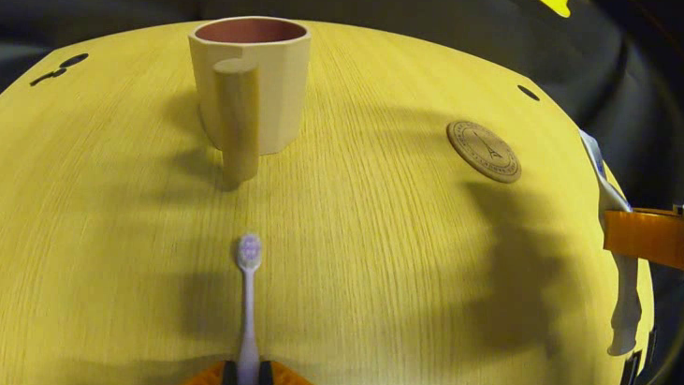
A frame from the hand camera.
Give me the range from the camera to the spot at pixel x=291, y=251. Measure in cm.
About 16.9 centimeters.

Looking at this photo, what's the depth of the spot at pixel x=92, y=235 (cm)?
The camera is 14.1 centimeters from the spot at pixel x=92, y=235.

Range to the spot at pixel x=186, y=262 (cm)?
It's roughly 14.8 centimeters from the lens.

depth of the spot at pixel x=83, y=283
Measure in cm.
12.0 centimeters.

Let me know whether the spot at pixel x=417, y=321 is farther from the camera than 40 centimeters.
No.

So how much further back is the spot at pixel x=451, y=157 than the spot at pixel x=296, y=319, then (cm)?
The spot at pixel x=451, y=157 is farther by 12.2 centimeters.

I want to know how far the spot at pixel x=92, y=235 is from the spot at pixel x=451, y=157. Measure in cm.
Around 29.6 centimeters, point to point.

